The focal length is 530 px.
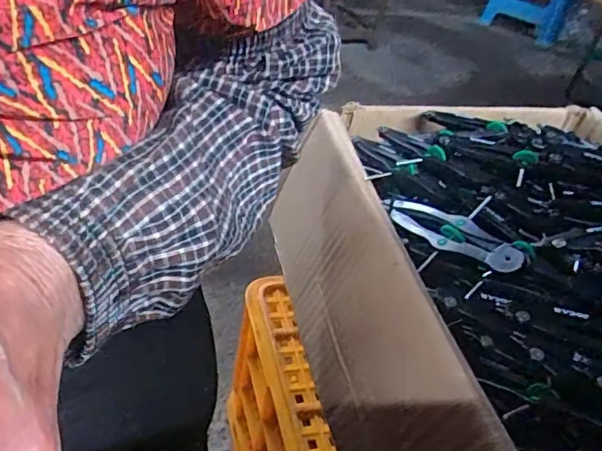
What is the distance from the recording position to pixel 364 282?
0.347 meters

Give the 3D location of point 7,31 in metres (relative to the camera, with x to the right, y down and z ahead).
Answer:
(-0.084, -0.055, 0.148)

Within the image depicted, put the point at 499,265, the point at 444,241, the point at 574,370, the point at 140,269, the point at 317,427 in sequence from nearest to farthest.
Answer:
the point at 140,269 < the point at 574,370 < the point at 499,265 < the point at 444,241 < the point at 317,427

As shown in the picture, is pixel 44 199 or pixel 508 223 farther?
pixel 508 223

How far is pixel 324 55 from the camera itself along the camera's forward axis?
311 millimetres

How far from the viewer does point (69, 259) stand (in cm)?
18.1

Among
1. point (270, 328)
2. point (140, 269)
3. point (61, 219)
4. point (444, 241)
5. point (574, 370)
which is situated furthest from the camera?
point (270, 328)

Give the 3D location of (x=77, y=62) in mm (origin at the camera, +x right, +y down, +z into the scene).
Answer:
(-74, -54, 172)

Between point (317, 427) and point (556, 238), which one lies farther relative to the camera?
point (317, 427)

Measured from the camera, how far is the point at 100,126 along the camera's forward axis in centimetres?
19.2

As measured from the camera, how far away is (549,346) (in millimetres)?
276

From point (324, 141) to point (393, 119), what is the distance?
0.088m

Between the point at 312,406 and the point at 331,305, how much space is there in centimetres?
17.9

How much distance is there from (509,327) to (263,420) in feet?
1.106

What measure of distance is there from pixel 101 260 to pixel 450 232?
0.221 meters

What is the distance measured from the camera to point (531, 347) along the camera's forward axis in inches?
10.99

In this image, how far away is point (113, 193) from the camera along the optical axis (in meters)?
0.200

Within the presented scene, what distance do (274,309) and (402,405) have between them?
313 mm

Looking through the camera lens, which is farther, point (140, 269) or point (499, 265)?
point (499, 265)

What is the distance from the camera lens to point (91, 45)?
0.175 m

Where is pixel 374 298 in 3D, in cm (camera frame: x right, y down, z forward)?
(4.5, 4.5, 33.4)

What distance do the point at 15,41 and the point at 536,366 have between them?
0.878 feet

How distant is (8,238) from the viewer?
17.4 centimetres
